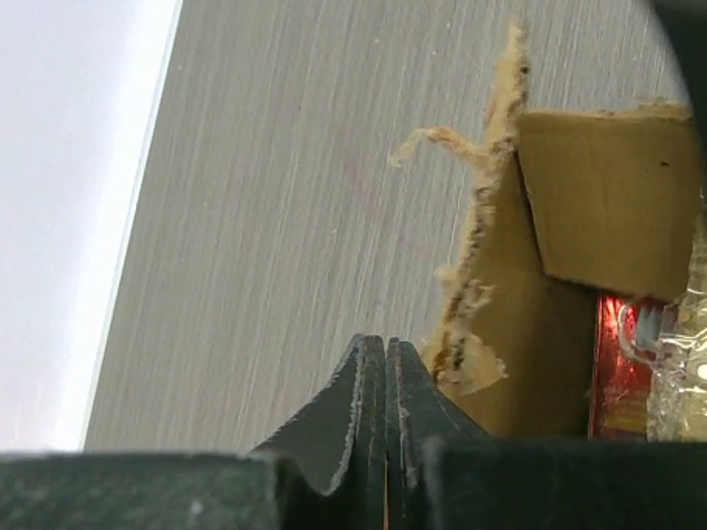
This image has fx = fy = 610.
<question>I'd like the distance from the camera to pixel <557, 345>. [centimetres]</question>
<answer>28.4 centimetres</answer>
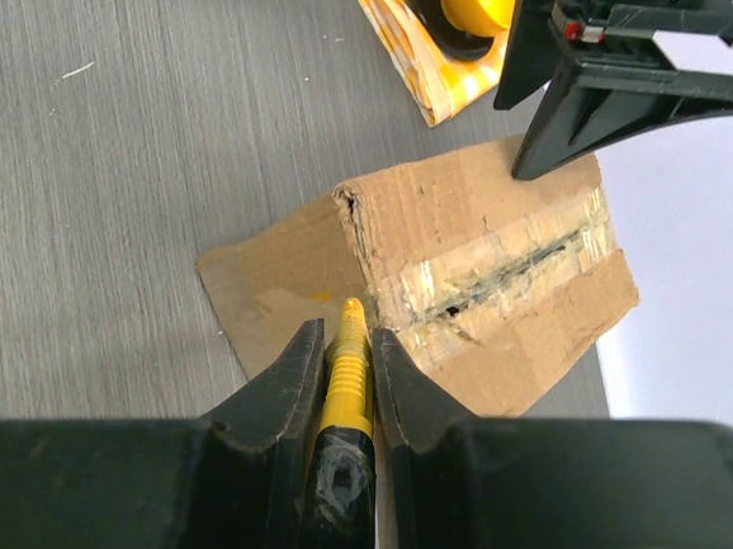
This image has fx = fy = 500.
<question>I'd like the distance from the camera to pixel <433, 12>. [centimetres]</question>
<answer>53.7 centimetres</answer>
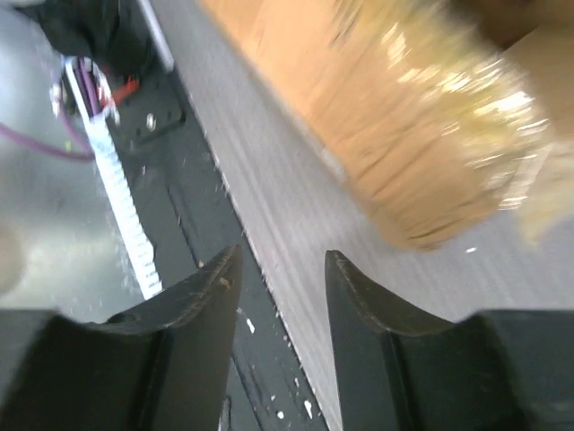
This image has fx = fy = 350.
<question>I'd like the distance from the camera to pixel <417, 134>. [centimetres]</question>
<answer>14.4 centimetres</answer>
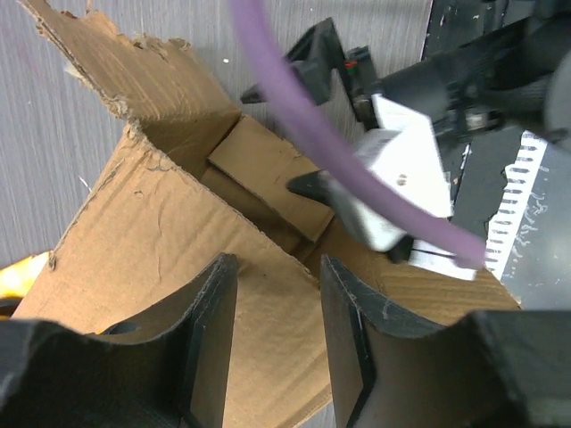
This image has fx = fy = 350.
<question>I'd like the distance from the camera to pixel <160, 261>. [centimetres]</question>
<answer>15.8 centimetres</answer>
